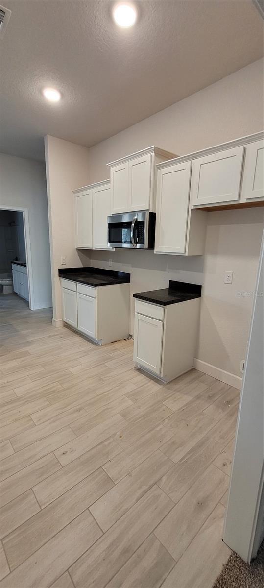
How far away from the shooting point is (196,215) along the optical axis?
91.7 inches

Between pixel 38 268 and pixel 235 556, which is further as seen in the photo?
pixel 38 268

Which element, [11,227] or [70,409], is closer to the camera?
[70,409]

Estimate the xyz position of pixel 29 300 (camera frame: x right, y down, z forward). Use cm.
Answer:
(-217, 14, 511)

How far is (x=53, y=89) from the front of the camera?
8.02 ft

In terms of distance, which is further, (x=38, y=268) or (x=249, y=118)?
(x=38, y=268)

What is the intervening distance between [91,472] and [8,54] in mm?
3250

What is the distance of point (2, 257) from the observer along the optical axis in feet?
24.9

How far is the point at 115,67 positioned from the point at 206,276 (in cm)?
207

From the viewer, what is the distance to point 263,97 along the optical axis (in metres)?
1.96

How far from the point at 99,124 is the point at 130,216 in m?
1.50

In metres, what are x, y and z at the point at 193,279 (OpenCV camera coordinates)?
(0.68, -0.16, 2.66)

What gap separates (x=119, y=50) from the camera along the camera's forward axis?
76.1 inches

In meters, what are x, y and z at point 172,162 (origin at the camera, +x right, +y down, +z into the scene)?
(0.39, -1.27, 2.34)

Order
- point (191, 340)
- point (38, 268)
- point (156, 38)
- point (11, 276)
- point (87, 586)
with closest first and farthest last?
point (87, 586), point (156, 38), point (191, 340), point (38, 268), point (11, 276)

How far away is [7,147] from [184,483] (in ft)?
16.6

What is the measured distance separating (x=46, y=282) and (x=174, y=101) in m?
3.99

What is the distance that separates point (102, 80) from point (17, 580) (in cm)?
350

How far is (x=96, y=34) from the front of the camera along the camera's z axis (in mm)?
1782

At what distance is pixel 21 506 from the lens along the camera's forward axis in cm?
133

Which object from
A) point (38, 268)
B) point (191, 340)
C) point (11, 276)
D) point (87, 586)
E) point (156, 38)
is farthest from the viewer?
point (11, 276)

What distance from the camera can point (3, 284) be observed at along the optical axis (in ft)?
21.0

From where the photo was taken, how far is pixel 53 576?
1048 mm
